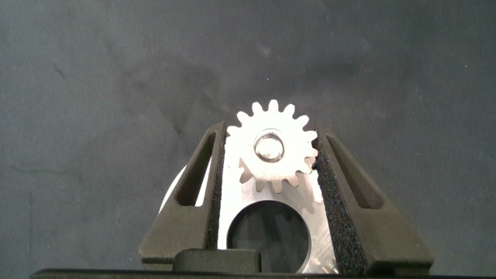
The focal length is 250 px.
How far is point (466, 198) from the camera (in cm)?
16.1
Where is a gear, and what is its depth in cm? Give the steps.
Location: (271, 139)
Edge pixels: (239, 155), (316, 133)
Apparent span = sqrt((316 - 239)^2 + (155 - 133)^2) = 80 px
Real span: about 3.5 cm
Depth = focal length * real span / apparent span = 250 * 3.5 / 80 = 10.9 cm
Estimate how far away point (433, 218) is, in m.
0.159
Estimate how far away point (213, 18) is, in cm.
17.9
